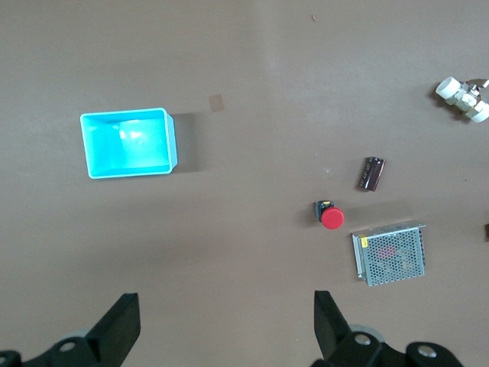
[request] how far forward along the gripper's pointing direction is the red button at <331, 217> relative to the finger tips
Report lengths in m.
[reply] 0.341 m
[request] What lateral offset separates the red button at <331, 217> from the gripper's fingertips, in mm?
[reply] 155 mm right
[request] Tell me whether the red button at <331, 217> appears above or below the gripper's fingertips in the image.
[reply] above
